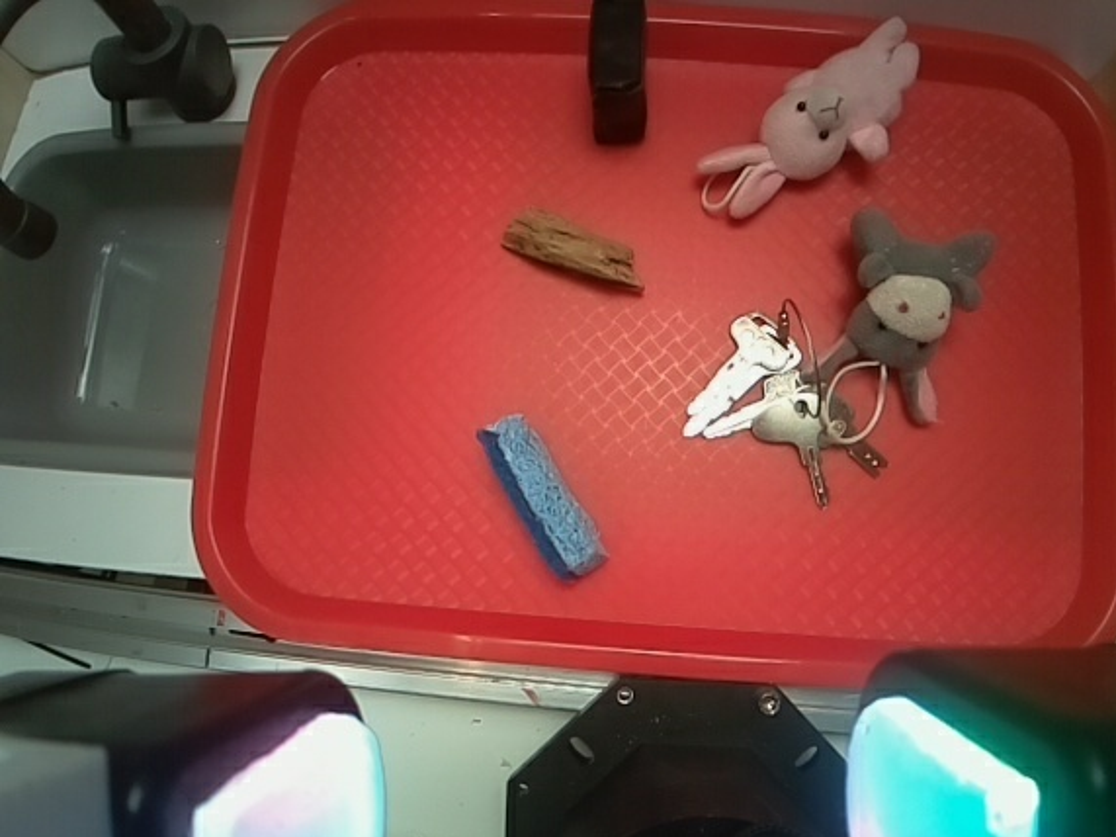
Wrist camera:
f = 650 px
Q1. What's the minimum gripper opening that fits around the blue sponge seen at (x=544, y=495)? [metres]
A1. 0.023 m.

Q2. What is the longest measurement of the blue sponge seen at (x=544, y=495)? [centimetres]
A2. 7.1 cm.

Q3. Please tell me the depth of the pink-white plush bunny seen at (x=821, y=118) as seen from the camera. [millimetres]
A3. 263 mm.

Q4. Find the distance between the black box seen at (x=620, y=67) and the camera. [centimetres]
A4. 26.3 cm.

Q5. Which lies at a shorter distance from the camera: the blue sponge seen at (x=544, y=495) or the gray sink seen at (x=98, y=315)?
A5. The blue sponge.

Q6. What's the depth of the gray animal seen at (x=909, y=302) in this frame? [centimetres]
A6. 25.1 cm.

